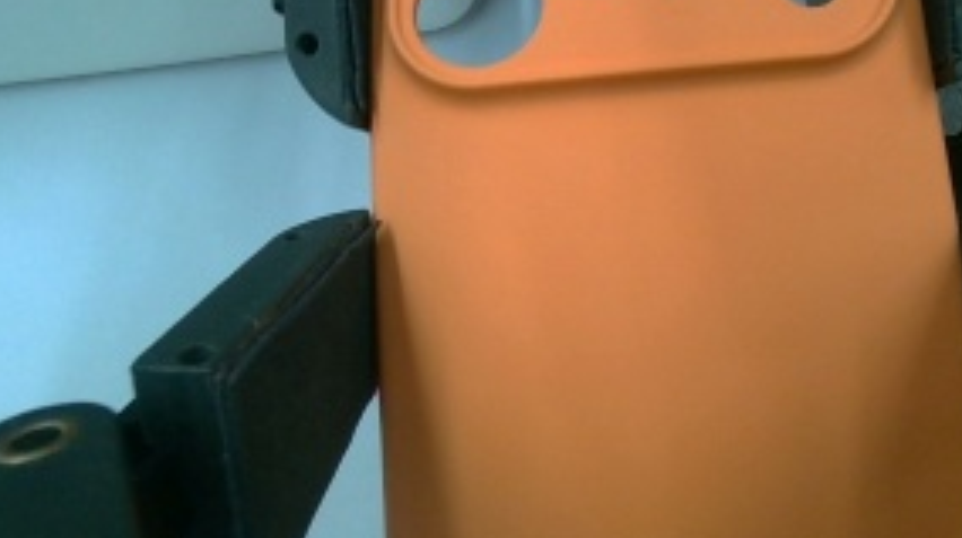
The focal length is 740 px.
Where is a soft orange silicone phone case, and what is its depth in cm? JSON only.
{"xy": [685, 431], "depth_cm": 9.3}
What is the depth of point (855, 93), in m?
0.10
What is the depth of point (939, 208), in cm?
9.6
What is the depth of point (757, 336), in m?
0.09
